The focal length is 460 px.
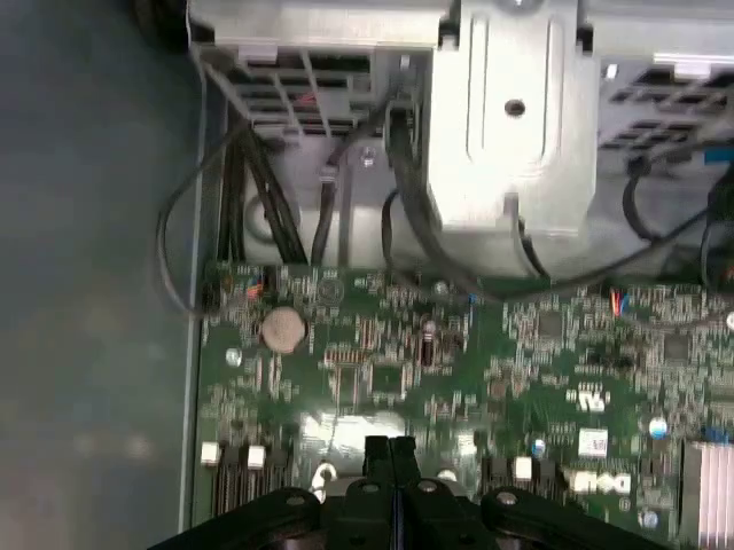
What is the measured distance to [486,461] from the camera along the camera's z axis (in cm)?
20.8

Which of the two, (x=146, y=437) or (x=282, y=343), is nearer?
(x=146, y=437)

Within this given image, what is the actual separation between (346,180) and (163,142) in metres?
0.09

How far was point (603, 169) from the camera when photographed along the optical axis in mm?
224

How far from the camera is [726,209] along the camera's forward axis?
15.7 cm

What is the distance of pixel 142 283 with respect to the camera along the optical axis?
0.16m

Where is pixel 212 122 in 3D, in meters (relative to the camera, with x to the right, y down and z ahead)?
(-0.071, -0.074, 0.212)

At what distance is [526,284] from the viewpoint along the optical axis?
206 mm

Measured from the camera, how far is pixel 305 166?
23.0cm

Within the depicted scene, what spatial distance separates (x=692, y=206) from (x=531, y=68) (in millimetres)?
148

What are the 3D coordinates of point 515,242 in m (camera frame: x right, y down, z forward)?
(0.074, -0.019, 0.223)

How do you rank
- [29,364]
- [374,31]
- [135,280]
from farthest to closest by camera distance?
[135,280], [374,31], [29,364]

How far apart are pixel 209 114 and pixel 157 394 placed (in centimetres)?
12.7

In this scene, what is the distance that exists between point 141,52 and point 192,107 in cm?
4.4

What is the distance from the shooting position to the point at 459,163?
0.425 feet

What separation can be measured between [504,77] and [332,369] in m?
0.14

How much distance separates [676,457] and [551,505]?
0.15 metres

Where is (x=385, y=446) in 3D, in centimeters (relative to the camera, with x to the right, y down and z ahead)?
(0.7, 5.4, 14.8)

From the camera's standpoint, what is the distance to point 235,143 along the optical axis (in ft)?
0.74

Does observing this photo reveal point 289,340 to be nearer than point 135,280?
No

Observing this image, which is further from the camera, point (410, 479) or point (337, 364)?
point (337, 364)

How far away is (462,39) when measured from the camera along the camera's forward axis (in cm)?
13.0

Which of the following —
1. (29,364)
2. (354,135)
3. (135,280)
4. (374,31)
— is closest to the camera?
(29,364)
